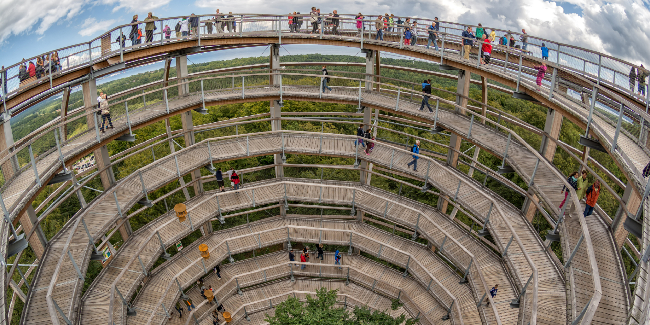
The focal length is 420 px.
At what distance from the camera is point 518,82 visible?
1720 centimetres

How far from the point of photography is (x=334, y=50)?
24.7 metres

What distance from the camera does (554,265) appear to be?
1562 cm

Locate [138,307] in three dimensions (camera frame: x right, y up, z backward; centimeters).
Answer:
(-840, -654, -1902)

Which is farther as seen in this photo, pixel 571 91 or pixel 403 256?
pixel 403 256

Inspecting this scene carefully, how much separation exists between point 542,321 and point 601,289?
2.57m

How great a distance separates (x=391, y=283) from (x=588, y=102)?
13260 mm

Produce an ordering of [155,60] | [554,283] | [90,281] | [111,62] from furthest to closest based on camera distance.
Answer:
[90,281]
[155,60]
[111,62]
[554,283]

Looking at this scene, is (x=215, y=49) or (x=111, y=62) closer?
(x=111, y=62)

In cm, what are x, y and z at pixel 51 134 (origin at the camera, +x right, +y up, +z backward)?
(-1030, 105, -1591)

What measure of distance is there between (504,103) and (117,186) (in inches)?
1833

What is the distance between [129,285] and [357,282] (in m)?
11.9

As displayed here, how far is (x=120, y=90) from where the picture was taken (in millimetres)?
30359

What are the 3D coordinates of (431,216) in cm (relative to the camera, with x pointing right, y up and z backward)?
(580, -297, -2312)

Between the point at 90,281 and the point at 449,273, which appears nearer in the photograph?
the point at 449,273

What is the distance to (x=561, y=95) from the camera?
16.4m

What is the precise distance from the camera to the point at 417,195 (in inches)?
1646

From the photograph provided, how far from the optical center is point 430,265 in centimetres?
2247

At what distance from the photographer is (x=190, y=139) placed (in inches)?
936

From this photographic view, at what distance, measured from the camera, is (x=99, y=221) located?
17.8 metres

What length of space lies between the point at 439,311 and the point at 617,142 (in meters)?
11.8

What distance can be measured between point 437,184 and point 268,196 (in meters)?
9.18

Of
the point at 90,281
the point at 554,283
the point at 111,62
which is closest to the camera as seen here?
the point at 554,283
